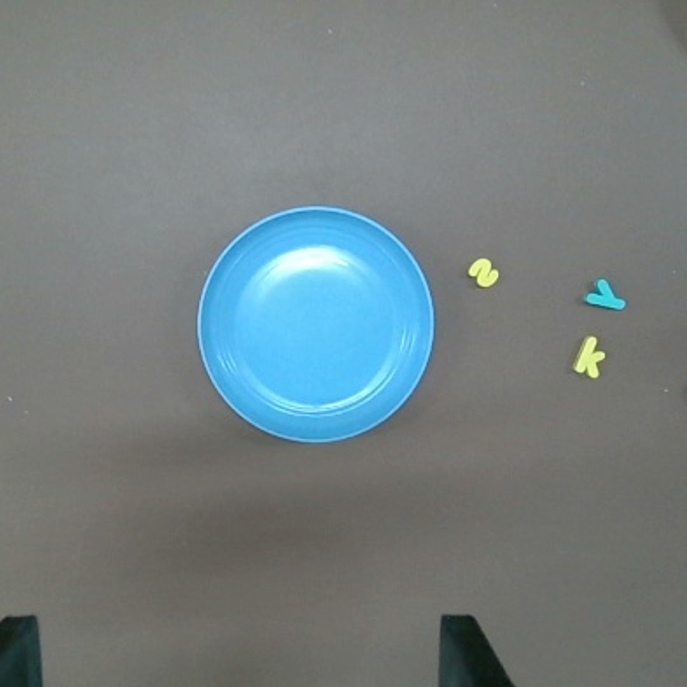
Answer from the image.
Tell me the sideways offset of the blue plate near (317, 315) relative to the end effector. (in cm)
right by 3.7cm
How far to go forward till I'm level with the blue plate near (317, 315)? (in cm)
~42.3cm
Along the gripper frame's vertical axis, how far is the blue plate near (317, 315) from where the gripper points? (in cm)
up by 7.6cm
